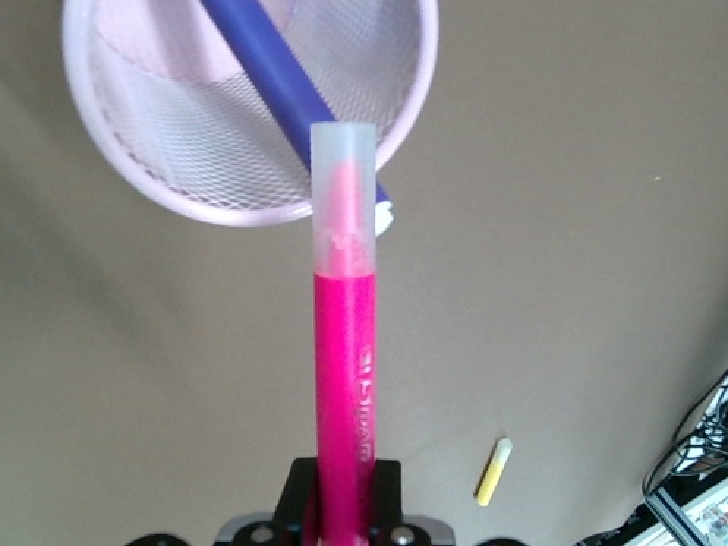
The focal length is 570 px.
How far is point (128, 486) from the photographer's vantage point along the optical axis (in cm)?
37.4

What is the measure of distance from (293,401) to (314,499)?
0.26m

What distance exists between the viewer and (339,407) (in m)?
0.14

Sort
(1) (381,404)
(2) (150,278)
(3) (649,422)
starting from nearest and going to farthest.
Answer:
(2) (150,278) < (1) (381,404) < (3) (649,422)

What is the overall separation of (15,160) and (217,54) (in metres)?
0.09

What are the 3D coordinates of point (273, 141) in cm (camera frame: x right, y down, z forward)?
(-3.0, -4.3, 19.0)

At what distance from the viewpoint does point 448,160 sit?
12.43 inches

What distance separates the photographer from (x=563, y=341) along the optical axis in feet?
1.70

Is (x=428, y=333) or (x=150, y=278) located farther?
(x=428, y=333)

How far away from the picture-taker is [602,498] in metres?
0.99

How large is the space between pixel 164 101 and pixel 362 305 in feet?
0.38

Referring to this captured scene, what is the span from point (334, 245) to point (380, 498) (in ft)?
0.20

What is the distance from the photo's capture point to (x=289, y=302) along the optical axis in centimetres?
33.1

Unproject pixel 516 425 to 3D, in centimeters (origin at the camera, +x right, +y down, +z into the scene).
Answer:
(16.4, 16.4, 59.7)

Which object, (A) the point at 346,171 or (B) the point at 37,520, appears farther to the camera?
(B) the point at 37,520

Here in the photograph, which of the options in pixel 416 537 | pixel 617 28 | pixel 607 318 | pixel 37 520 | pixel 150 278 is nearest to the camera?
pixel 416 537

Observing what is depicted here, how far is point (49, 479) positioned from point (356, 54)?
0.31m

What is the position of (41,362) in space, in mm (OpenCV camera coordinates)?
(-158, 44, 283)

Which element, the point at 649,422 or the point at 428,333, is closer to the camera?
the point at 428,333

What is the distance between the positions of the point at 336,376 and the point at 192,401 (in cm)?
24.2

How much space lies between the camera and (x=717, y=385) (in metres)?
0.86

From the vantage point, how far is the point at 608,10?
0.975 ft

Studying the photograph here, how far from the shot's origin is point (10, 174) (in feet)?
0.73
